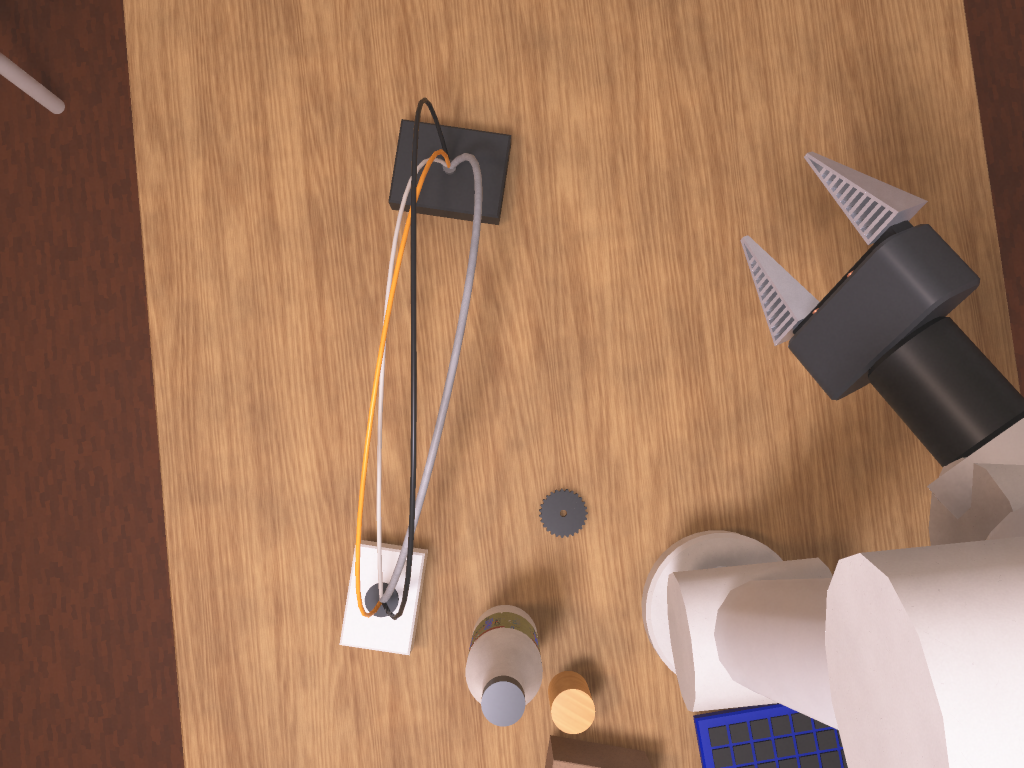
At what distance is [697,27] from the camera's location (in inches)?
36.15

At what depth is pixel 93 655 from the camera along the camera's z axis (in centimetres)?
166.9

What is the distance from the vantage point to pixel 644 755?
0.855 metres

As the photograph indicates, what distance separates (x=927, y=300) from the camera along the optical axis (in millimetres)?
497

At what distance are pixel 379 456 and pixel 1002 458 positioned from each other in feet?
1.456

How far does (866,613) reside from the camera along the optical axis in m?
0.332

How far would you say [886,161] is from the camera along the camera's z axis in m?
0.909

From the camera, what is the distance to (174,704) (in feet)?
5.455

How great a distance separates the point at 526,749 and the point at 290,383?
0.401 metres

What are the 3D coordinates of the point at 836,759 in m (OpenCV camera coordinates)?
(0.290, 0.336, 0.853)

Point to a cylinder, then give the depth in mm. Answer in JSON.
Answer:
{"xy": [571, 702], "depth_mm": 806}

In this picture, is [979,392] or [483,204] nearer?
[979,392]

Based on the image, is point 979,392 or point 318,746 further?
point 318,746

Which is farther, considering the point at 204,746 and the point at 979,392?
the point at 204,746

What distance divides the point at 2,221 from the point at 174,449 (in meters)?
1.091

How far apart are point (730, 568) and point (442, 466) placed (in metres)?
0.283

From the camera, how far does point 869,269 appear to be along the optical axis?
51.7 cm

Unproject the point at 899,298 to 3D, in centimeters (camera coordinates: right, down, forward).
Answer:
(20.6, -4.6, 50.8)
